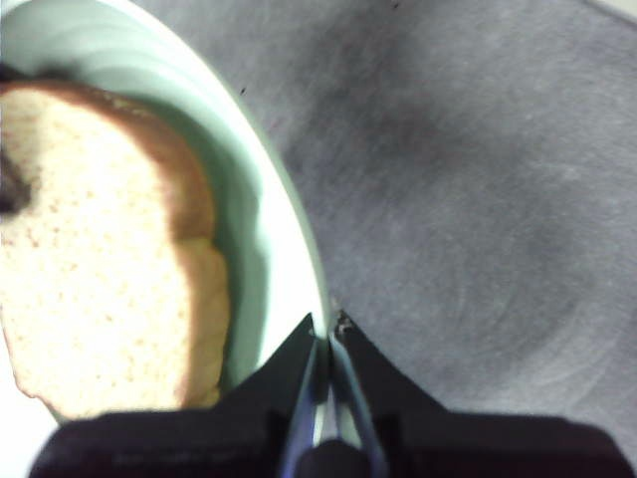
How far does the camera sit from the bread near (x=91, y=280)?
It's 163 mm away.
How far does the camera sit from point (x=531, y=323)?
It's 226 mm away.
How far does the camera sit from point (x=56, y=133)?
It's 155 mm away.
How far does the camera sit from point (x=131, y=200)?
It's 147 mm away.
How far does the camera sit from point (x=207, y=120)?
It's 154 mm away.
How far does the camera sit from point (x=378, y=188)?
It's 271 mm away.
